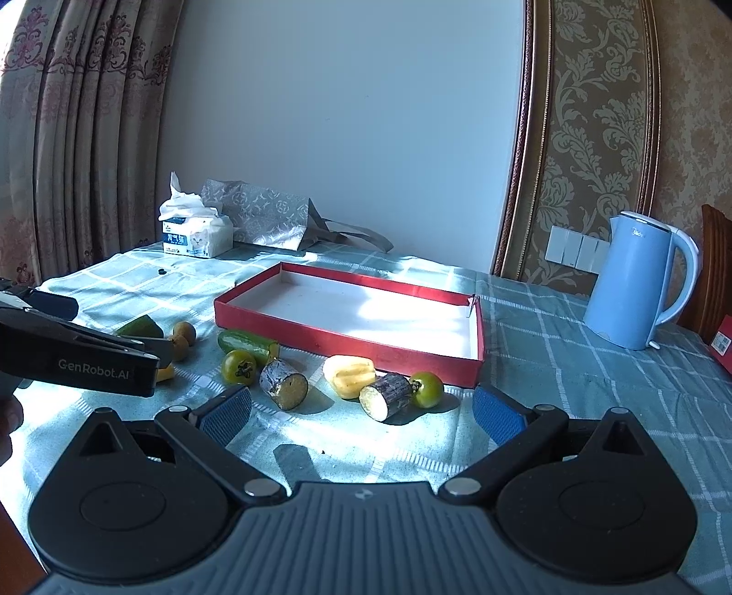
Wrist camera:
distance from the spot at pixel (523,307) to the blue kettle at pixel (638,281) is roughly 22.8 cm
The blue kettle at pixel (638,281) has a depth from the camera of 44.3 cm.
The shallow red box at pixel (348,341) lies at roughly 34.6 cm from the camera.
When the spot at pixel (626,332) and the spot at pixel (117,256) are compared by distance to the camera, the closer is the spot at pixel (626,332).
The spot at pixel (165,251) sits 63.1 cm from the camera.
Behind the spot at pixel (603,303), at a greater camera distance, sits the spot at pixel (464,78), by 22.4 cm.
Seen from the camera, the spot at pixel (236,143) lies at a depth of 98.6 cm.
